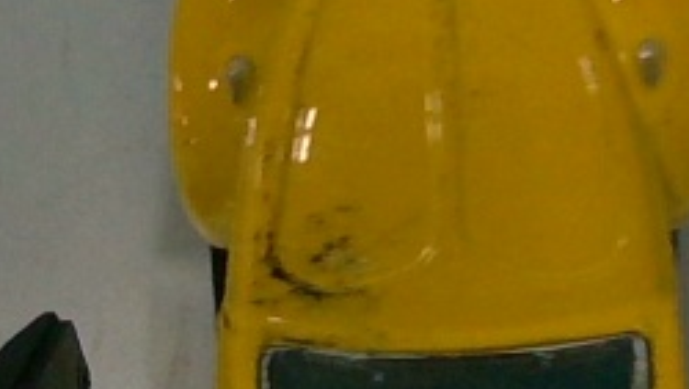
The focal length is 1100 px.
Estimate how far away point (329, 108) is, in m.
0.085
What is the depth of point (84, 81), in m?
0.112
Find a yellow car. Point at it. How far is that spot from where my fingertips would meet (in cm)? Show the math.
Where the fingertips would meet: at (475, 323), depth ≈ 10.0 cm
Yellow car: at (447, 103), depth ≈ 8.4 cm
Forward = object depth - fingertip depth = 8.4 - 10.0 = -1.6 cm
Right of the fingertips ≈ -0.3 cm
Down from the fingertips ≈ -2.0 cm
Straight-line distance = sqrt(forward^2 + right^2 + down^2) = sqrt((-1.6)^2 + (-0.3)^2 + (-2.0)^2) = 2.6 cm
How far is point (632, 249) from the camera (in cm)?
8.4
